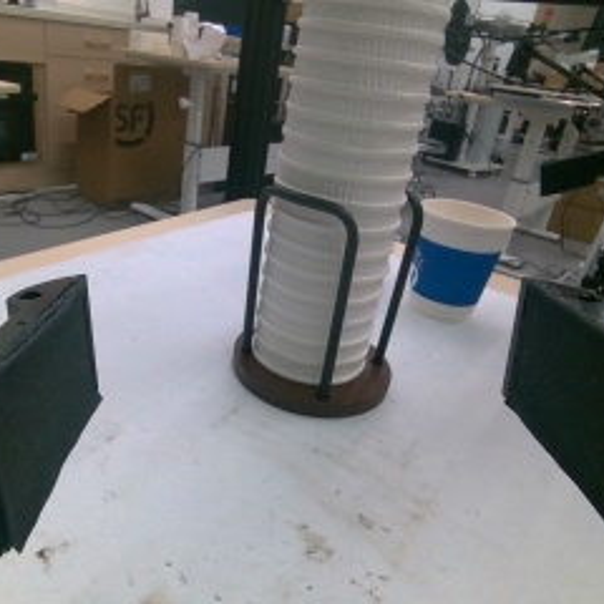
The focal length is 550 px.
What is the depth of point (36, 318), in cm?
8.3
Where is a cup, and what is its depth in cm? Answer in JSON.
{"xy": [464, 237], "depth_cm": 43.8}
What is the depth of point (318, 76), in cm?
28.1
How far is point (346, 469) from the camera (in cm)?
29.4
